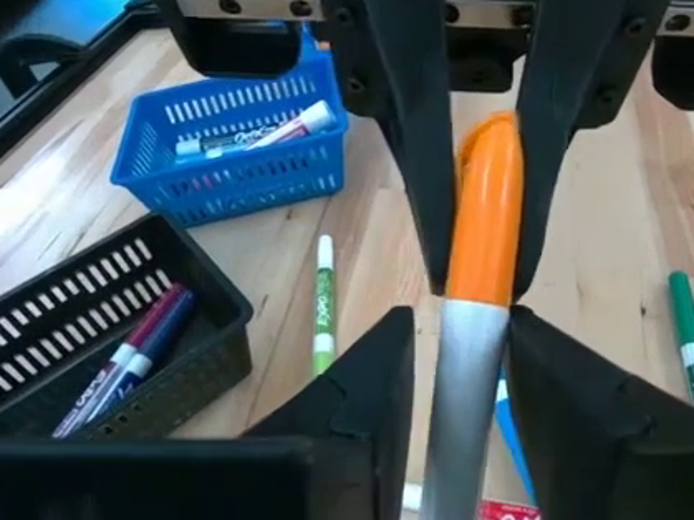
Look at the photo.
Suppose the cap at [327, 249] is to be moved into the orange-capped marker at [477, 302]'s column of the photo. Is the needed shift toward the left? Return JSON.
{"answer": "no"}
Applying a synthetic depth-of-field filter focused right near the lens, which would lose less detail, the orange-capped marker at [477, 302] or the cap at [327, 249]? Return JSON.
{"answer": "the orange-capped marker"}
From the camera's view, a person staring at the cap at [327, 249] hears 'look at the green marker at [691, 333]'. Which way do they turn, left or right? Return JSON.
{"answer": "right"}
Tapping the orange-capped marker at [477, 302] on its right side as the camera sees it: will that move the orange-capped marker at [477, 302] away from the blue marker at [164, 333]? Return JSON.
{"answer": "no"}
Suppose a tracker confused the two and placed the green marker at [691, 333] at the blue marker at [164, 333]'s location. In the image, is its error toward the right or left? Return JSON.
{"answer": "left"}
